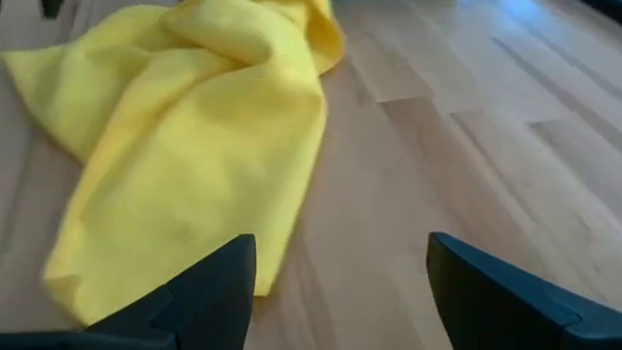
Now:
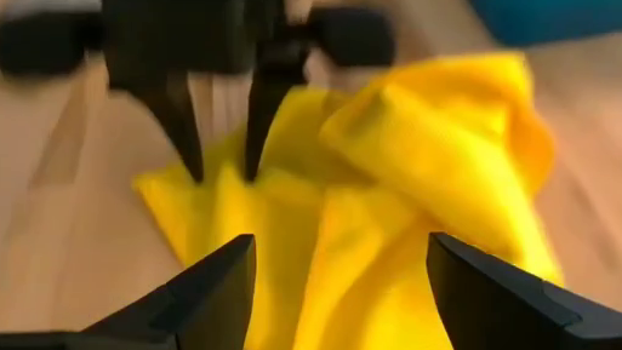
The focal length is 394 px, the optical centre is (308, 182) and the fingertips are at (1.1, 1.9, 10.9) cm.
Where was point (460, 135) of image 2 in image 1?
[268, 13]
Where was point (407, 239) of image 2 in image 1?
[215, 75]
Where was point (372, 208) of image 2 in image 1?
[191, 59]
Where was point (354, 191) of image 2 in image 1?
[179, 50]
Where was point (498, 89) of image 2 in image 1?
out of view
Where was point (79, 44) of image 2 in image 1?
out of view
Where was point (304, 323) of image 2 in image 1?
[116, 125]
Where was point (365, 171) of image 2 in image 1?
[192, 40]
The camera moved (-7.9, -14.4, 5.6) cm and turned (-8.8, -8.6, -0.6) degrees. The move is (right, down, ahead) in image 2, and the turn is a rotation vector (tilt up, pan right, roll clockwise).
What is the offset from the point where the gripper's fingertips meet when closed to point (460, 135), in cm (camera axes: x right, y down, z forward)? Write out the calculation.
Same point in image 1: (268, 13)
Lens distortion: small
Without the rotation = (268, 13) rotated by (8.8, 8.6, 0.6) degrees = (329, -64)
Shift in y = -64 - 135 = -199 px
Pixels from centre = -64 - 182 = -246 px
Depth = (focal length * move down - pixels from centre * move ahead) / shift = (394 * (-14.4) - (-246) * 5.6) / (-199) = (-5673.6 - (-1377.6)) / (-199) = -4296 / (-199) = 21.6 cm
Right of the camera = (x - centre x) * depth / focal length = (460 - 308) * 21.6 / 394 = 8.3 cm
Down from the camera = (y - centre y) * depth / focal length = (135 - 182) * 21.6 / 394 = -2.6 cm
From the fingertips = (right, down, depth) - fingertips = (8.3, -2.6, 21.6) - (1.1, 1.9, 10.9) = (7.2, -4.5, 10.7) cm
Between the fingers? no
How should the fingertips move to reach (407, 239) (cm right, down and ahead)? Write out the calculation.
Same point in image 1: (215, 75)
Lens distortion: small
Without the rotation = (215, 75) rotated by (8.8, 8.6, 0.6) degrees = (274, 9)
Shift in y = 9 - 239 = -230 px
Pixels from centre = 9 - 182 = -173 px
Depth = (focal length * move down - pixels from centre * move ahead) / shift = (394 * (-14.4) - (-173) * 5.6) / (-230) = (-5673.6 - (-968.8)) / (-230) = -4704.8 / (-230) = 20.5 cm
Right of the camera = (x - centre x) * depth / focal length = (407 - 308) * 20.5 / 394 = 5.2 cm
Down from the camera = (y - centre y) * depth / focal length = (239 - 182) * 20.5 / 394 = 3.0 cm
From the fingertips = (right, down, depth) - fingertips = (5.2, 3.0, 20.5) - (1.1, 1.9, 10.9) = (4.1, 1.1, 9.6) cm
Between the fingers? no
